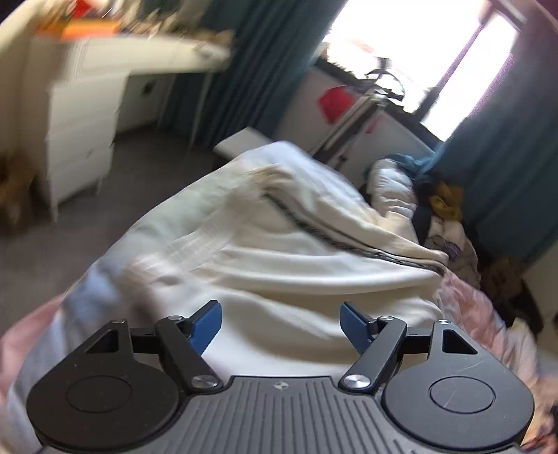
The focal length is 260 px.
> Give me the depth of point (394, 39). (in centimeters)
130.4
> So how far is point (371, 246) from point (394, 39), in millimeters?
1769
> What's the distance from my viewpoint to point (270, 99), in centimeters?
161.1
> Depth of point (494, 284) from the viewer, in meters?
1.490
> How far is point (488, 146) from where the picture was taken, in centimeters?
126.0
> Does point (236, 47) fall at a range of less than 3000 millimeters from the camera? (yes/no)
Yes
